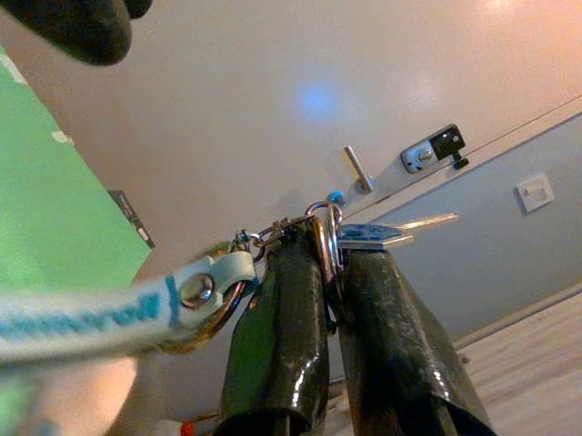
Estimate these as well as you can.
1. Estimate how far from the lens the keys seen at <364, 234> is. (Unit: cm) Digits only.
8.8
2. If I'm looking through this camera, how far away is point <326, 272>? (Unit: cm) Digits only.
8.1
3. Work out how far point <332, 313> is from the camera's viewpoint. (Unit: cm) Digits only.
8.0
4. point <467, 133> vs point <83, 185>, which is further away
point <467, 133>
